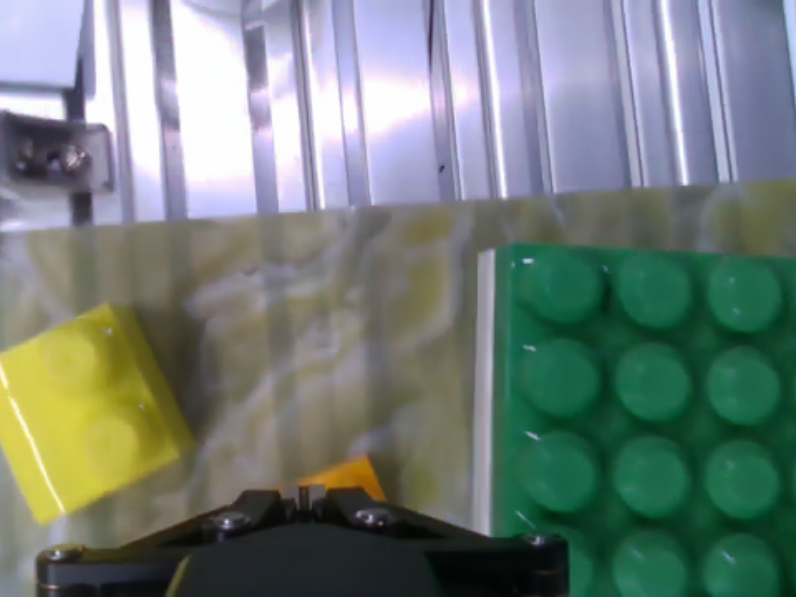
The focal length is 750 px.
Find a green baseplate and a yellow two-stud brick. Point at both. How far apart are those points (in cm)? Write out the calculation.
Green baseplate: at (667, 383), depth ≈ 25.4 cm
Yellow two-stud brick: at (85, 417), depth ≈ 26.5 cm
Offset across the image ≈ 20.0 cm
Depth offset = 26.5 − 25.4 = 1.1 cm
Straight-line distance = √(offset across the image² + depth offset²) = √(20.0² + 1.1²) = 20.0 cm
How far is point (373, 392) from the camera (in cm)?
31.5
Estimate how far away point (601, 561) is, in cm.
25.7
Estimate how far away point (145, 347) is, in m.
0.298
